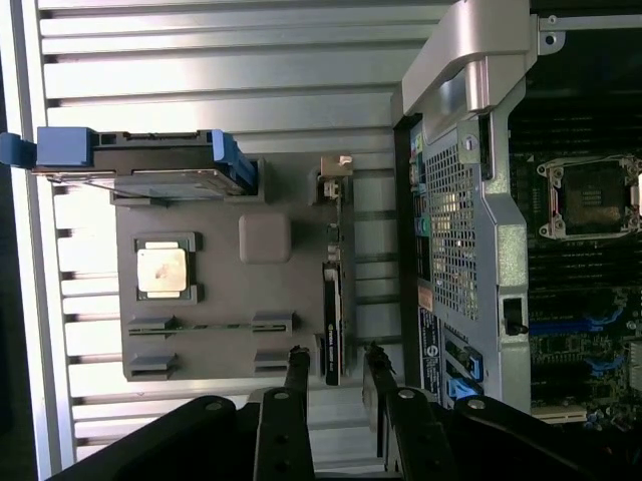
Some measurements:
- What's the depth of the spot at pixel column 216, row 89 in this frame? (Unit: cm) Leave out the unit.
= 36.5
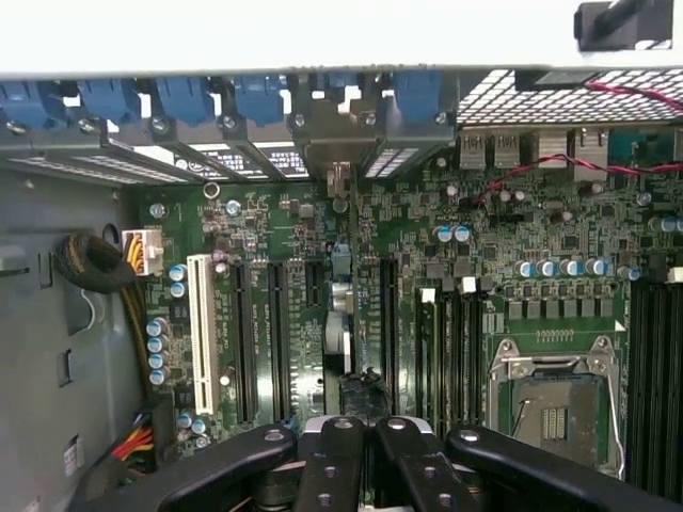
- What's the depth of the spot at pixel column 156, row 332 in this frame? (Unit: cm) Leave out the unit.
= 22.8
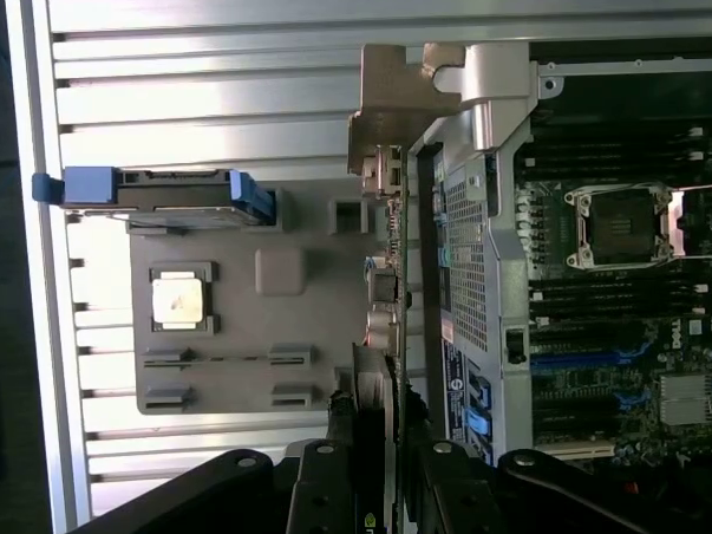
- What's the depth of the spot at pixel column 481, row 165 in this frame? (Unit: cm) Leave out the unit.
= 27.1
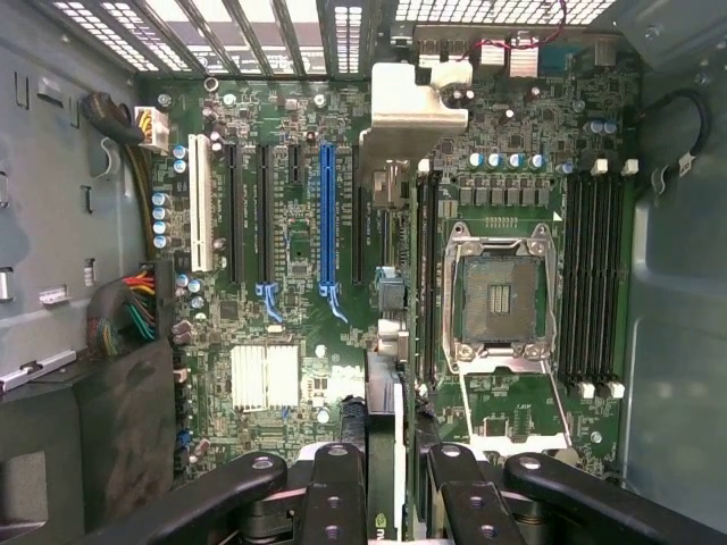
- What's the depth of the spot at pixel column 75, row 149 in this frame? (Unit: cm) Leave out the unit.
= 22.5
